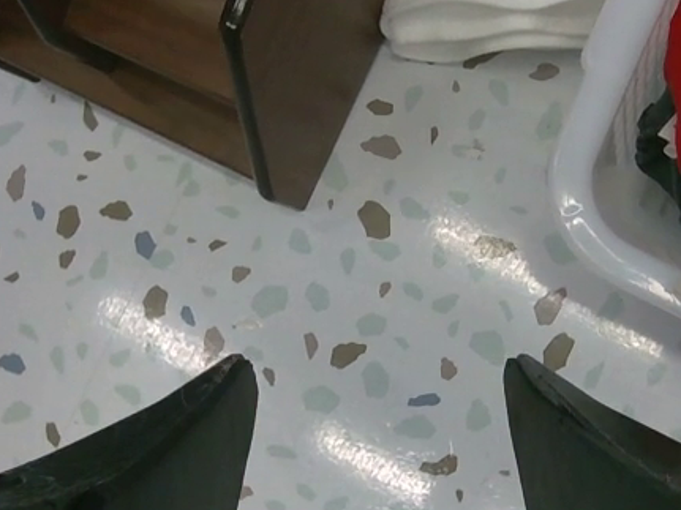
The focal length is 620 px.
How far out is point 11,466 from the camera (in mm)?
362

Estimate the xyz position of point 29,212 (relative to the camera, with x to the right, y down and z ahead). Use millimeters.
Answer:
(-179, -24, 371)

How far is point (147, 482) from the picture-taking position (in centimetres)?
8.3

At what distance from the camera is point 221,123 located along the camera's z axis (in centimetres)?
29.7

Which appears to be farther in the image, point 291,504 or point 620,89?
point 291,504

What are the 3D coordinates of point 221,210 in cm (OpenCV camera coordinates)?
(-6.3, -2.4, 34.3)

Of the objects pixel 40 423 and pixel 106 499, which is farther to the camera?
pixel 40 423

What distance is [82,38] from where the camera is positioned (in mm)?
272

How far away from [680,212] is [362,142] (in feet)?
0.512

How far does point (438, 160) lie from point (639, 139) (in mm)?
97

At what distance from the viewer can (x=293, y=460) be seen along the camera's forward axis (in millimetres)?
324

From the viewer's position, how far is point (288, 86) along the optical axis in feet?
0.822

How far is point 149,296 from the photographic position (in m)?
0.349

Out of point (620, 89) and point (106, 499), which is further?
point (620, 89)

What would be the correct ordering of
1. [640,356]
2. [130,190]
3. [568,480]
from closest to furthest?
1. [568,480]
2. [640,356]
3. [130,190]

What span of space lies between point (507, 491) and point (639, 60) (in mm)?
206

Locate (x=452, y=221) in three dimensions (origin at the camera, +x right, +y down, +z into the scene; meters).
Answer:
(0.057, -0.017, 0.313)

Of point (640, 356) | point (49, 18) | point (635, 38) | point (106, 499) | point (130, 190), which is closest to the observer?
point (106, 499)

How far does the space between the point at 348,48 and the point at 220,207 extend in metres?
0.111

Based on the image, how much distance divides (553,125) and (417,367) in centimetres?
13.8

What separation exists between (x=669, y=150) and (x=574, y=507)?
18.7 centimetres

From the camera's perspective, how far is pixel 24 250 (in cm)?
37.0

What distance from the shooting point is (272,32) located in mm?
222
